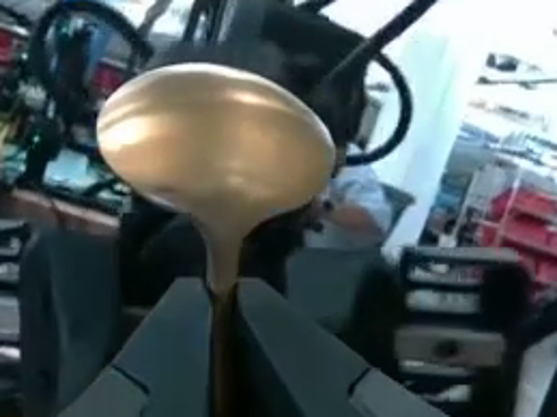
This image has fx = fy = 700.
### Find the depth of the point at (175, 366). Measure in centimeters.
about 7.4 cm

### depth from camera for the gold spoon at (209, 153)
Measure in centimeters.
about 10.5 cm

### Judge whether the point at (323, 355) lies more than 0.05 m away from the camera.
yes

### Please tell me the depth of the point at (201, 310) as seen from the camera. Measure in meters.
about 0.092 m

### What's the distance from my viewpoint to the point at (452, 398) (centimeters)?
about 22.3 cm

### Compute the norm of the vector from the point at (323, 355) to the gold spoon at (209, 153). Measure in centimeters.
about 3.8 cm

